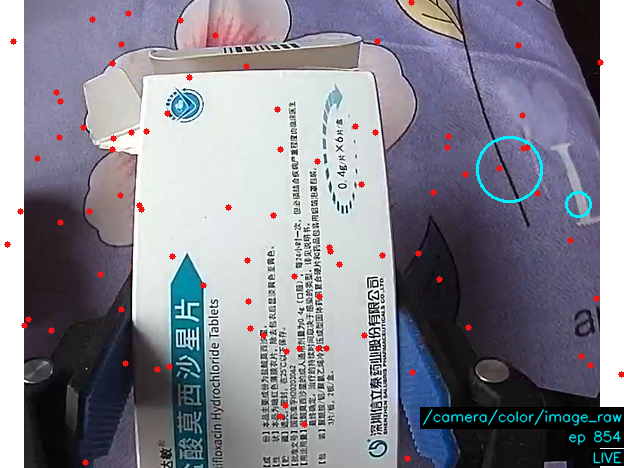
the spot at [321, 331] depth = 9.9 centimeters
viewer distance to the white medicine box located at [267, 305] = 9.9 centimeters
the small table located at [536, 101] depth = 18.8 centimeters
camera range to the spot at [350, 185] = 10.6 centimeters
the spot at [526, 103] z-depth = 18.9 centimeters
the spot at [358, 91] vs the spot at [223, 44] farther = the spot at [223, 44]
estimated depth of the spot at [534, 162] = 18.0 centimeters
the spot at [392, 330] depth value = 10.0 centimeters
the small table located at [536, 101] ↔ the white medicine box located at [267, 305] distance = 16.1 centimeters
